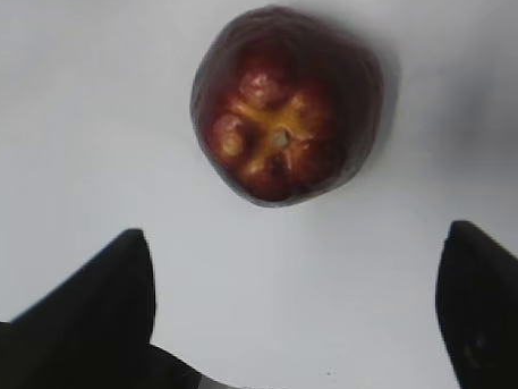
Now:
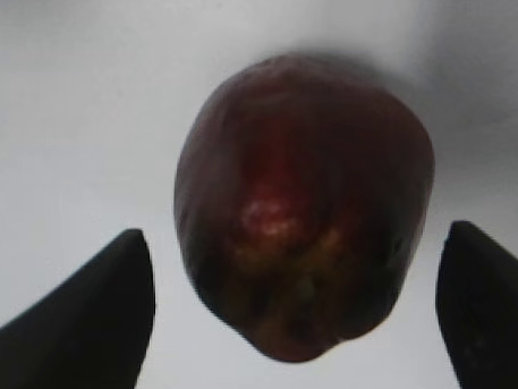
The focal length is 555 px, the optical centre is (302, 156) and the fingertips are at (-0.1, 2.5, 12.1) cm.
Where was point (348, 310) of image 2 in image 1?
[308, 159]
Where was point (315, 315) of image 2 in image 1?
[286, 161]
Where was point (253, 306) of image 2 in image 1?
[243, 149]
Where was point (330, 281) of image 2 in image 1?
[297, 135]
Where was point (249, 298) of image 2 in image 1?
[241, 143]
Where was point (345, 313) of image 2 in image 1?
[306, 161]
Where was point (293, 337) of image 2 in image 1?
[269, 175]
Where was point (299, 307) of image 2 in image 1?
[275, 153]
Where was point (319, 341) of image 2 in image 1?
[288, 180]
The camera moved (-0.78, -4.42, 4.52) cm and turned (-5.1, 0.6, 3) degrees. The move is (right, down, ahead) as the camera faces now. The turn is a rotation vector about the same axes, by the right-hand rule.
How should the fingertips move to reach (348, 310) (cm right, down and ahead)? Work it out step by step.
In image 1: (308, 159)
Lens distortion: small
Corrected for the turn = (308, 159) rotated by (5.1, -0.6, -3) degrees = (301, 109)
Disparity in y = 109 − 310 = -201 px
Pixels from centre = 109 − 156 = -47 px
Depth = (focal length × move down − pixels from centre × move ahead) ÷ disparity = (555 × (-4.42) − (-47) × 4.52) ÷ (-201) = (-2453.1 − (-212.44)) ÷ (-201) = -2240.66 ÷ (-201) = 11.1 cm
Right of the camera = (x − centre x) × depth ÷ focal length = (348 − 302) × 11.1 ÷ 555 = 0.9 cm
Down from the camera = (y − centre y) × depth ÷ focal length = (310 − 156) × 11.1 ÷ 555 = 3.1 cm
Offset = (right, down, depth) − fingertips = (0.9, 3.1, 11.1) − (-0.1, 2.5, 12.1) = (1.0, 0.6, -1.0) cm
Between the fingers? yes
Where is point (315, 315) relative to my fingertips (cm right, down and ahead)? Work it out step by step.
In image 1: (286, 161)
Lens distortion: small
Corrected for the turn = (286, 161) rotated by (5.1, -0.6, -3) degrees = (279, 113)
Disparity in y = 113 − 315 = -202 px
Pixels from centre = 113 − 156 = -43 px
Depth = (focal length × move down − pixels from centre × move ahead) ÷ disparity = (555 × (-4.42) − (-43) × 4.52) ÷ (-202) = (-2453.1 − (-194.36)) ÷ (-202) = -2258.74 ÷ (-202) = 11.2 cm
Right of the camera = (x − centre x) × depth ÷ focal length = (315 − 302) × 11.2 ÷ 555 = 0.3 cm
Down from the camera = (y − centre y) × depth ÷ focal length = (315 − 156) × 11.2 ÷ 555 = 3.2 cm
Offset = (right, down, depth) − fingertips = (0.3, 3.2, 11.2) − (-0.1, 2.5, 12.1) = (0.4, 0.7, -0.9) cm
Between the fingers? yes
